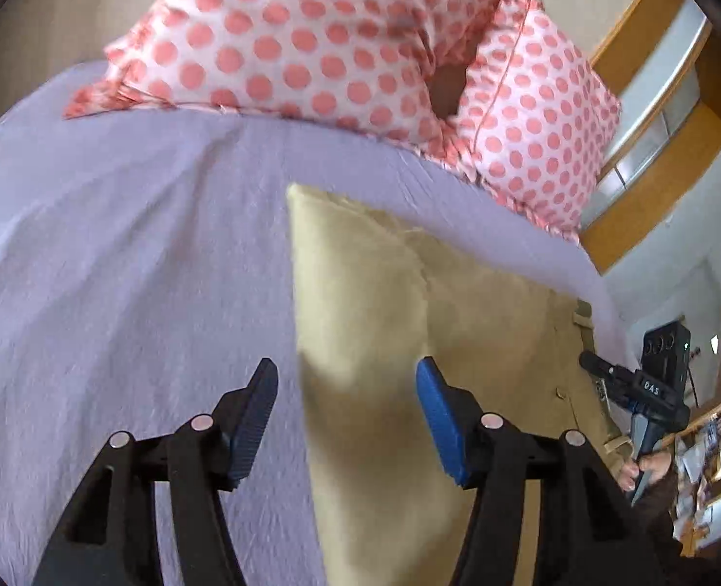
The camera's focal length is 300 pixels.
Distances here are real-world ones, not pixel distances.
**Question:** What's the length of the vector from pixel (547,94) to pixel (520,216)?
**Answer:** Between pixel (547,94) and pixel (520,216), the distance is 221 millimetres.

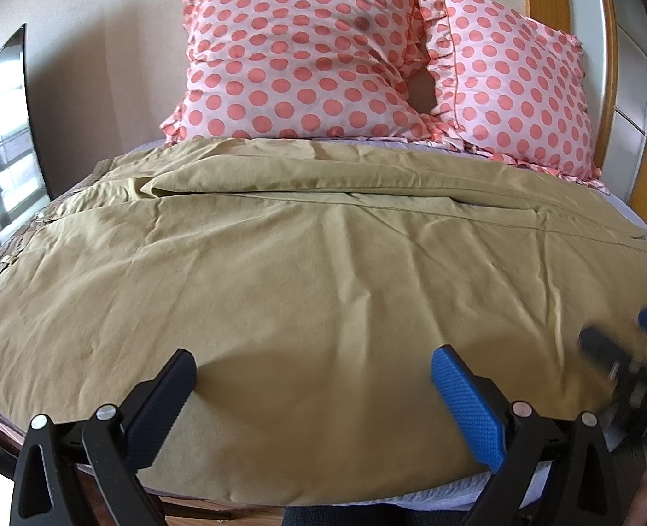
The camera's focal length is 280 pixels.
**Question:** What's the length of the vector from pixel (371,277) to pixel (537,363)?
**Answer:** Between pixel (371,277) and pixel (537,363), the distance is 104 millimetres.

